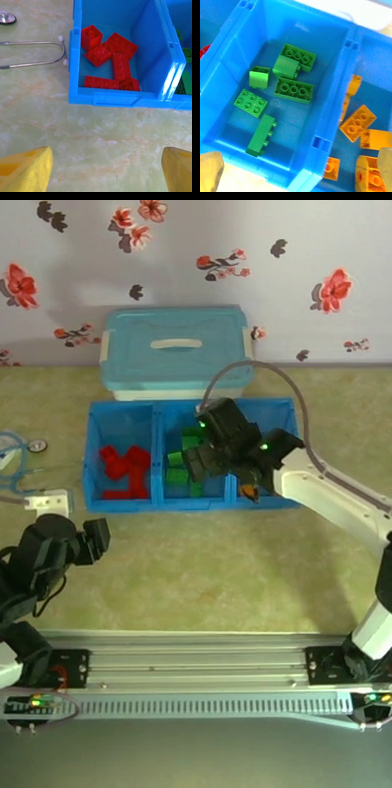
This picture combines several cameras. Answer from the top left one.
distance left right from fingers to the stethoscope seen at (21, 52)? -> From here, 170 mm to the left.
gripper pushed 310 mm where it points... still short of the stethoscope seen at (21, 52)? Write 1 for yes and 0 for no. -> 0
